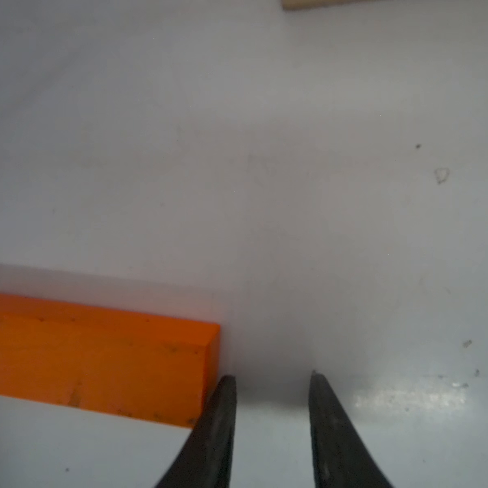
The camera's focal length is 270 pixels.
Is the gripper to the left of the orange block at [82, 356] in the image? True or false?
False
